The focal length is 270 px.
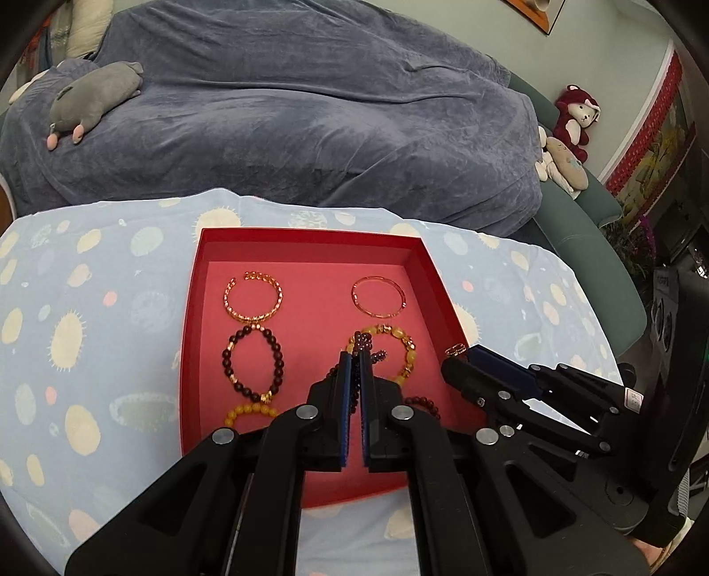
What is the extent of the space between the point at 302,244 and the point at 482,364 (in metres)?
0.21

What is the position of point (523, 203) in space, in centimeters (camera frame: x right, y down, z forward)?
(71.2, -35.6, 95.4)

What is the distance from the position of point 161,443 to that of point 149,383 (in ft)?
0.17

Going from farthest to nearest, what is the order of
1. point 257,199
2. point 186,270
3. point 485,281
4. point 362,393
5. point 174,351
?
point 485,281
point 257,199
point 186,270
point 174,351
point 362,393

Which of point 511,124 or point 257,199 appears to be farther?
point 511,124

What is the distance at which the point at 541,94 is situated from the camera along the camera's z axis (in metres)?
1.16

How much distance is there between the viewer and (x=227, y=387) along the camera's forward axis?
0.20 metres

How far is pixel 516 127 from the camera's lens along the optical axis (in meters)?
0.94

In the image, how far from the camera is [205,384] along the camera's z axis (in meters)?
0.19

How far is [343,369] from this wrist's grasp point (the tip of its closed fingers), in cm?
2.7

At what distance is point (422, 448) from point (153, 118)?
0.92 m

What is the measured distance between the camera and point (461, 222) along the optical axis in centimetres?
96.7

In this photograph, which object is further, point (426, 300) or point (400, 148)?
point (400, 148)

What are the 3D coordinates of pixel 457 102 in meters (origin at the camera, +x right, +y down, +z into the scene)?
(0.448, -0.810, 0.926)

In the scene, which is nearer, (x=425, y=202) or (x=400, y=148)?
(x=400, y=148)

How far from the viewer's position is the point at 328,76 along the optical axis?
2.661 ft

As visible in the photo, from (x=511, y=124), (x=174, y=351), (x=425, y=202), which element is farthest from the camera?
(x=511, y=124)

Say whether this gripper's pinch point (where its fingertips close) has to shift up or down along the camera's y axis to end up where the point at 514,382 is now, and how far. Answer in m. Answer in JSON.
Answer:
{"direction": "down", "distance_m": 0.022}

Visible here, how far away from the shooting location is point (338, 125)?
68.9cm

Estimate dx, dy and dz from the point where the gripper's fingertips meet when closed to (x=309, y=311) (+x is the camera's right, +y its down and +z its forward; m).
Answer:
(-0.044, -0.011, 0.136)

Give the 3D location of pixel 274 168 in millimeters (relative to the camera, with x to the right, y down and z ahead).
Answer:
(-218, -323, 667)

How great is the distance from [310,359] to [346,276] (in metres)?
0.11

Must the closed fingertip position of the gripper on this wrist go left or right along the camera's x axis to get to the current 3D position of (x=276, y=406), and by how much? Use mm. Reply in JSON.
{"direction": "left", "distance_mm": 64}

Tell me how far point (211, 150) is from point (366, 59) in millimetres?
729

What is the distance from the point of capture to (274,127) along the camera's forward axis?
0.62 meters

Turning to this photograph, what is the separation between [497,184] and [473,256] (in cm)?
68.5

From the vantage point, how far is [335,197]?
787 millimetres
